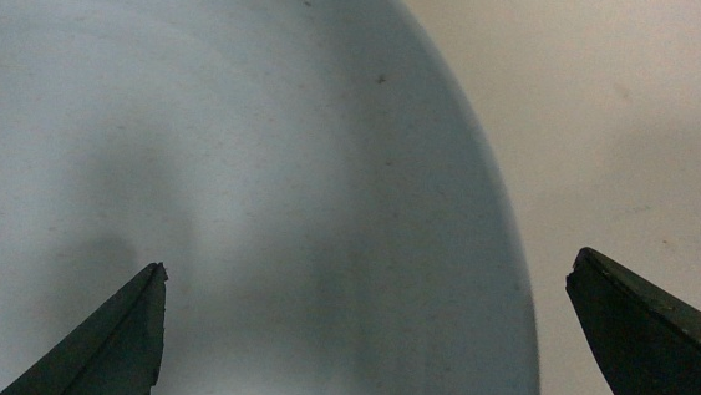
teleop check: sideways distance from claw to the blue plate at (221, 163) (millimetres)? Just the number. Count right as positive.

-27

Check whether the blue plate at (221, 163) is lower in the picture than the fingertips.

no

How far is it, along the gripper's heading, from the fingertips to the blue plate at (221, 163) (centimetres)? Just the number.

2.0

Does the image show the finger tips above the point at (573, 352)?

yes

